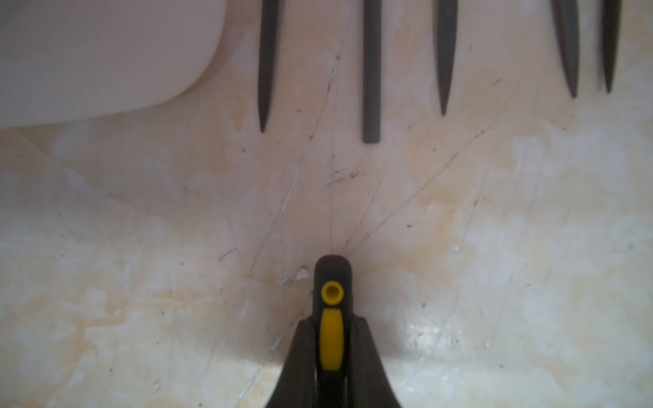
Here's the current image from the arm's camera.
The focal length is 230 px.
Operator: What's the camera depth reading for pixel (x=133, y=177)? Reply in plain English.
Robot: 0.104 metres or so.
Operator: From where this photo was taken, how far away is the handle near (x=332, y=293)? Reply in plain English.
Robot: Approximately 0.087 metres.
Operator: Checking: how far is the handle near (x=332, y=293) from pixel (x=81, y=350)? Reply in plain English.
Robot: Somewhere around 0.128 metres.
